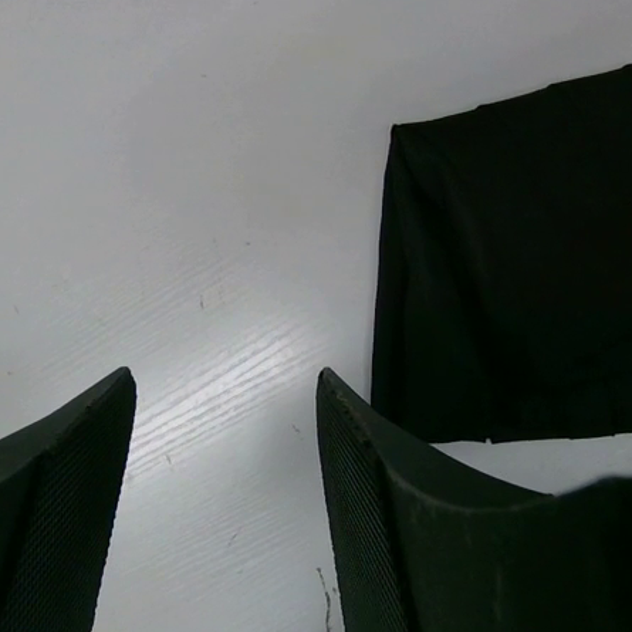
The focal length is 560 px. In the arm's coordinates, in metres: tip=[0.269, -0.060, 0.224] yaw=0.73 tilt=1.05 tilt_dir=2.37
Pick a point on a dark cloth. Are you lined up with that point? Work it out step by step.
Dark cloth: pixel (538, 279)
Going straight down, the gripper lands at: (273, 394)
Offset right in the image ≈ 0.163 m
Offset up in the image ≈ 0.071 m
Image right, in the arm's axes = (cos(yaw), sin(yaw)) = (cos(0.73), sin(0.73)) = (0.745, 0.667)
Image up, in the arm's axes = (-sin(yaw), cos(yaw)) = (-0.667, 0.745)
Move = offset right × image right + offset up × image up = 0.163 × (0.745, 0.667) + 0.071 × (-0.667, 0.745) = (0.074, 0.162) m
New position = tip + move = (0.269, -0.060) + (0.074, 0.162) = (0.343, 0.102) m
Distance to move = √(0.074² + 0.162²) = 0.178 m
Lined up (within 0.02 m)? 0.178 ≥ 0.02, so no
